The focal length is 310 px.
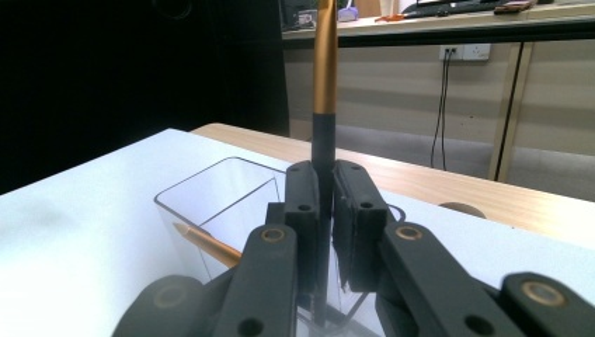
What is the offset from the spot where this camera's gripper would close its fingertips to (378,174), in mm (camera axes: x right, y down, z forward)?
(95, 3, 279)

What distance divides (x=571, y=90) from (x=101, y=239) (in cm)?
138.5

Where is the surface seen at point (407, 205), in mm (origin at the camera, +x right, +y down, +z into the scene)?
(107, 37, 294)

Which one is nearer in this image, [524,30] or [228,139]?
[228,139]

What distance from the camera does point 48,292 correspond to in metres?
0.26

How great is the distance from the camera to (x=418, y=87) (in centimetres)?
131.7

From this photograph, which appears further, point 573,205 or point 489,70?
point 489,70

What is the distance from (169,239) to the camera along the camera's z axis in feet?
0.98

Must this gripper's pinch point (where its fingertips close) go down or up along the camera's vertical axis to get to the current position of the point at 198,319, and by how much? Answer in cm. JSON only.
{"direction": "down", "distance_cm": 1.9}

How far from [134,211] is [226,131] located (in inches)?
11.67

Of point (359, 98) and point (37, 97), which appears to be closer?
point (37, 97)

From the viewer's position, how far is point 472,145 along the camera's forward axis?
4.260 feet

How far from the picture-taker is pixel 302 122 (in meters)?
1.86

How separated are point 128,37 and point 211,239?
124.2 centimetres

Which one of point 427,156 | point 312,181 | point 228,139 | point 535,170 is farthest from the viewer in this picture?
point 427,156

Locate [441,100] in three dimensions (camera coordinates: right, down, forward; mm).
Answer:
(608, -283, 1280)

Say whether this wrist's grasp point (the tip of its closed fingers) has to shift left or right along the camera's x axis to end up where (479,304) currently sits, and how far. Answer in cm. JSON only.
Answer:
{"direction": "right", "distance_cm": 2.1}

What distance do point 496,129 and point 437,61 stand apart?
0.36m

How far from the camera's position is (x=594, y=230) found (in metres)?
0.26

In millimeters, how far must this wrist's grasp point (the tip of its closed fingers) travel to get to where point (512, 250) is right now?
202

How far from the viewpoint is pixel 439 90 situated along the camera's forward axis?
1.27 meters

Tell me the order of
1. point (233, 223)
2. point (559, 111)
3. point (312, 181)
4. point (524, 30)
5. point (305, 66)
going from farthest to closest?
point (305, 66) > point (559, 111) > point (524, 30) > point (233, 223) > point (312, 181)

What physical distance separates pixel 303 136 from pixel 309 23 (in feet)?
2.37

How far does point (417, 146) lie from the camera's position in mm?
1457

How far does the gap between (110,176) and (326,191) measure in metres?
0.46

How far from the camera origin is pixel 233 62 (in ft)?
4.70

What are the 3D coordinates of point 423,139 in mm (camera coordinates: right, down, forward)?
(587, -130, 1418)
